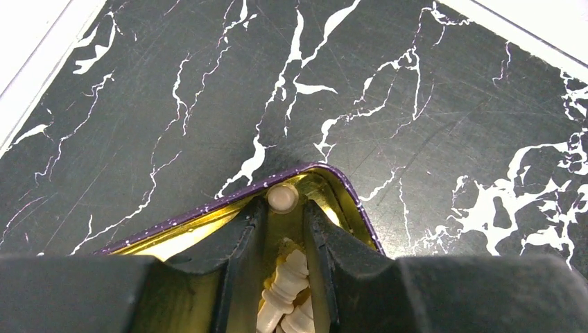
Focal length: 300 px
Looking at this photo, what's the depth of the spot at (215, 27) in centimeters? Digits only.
16.6

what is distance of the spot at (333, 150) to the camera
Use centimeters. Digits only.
16.1

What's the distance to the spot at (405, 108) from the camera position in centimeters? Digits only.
16.3

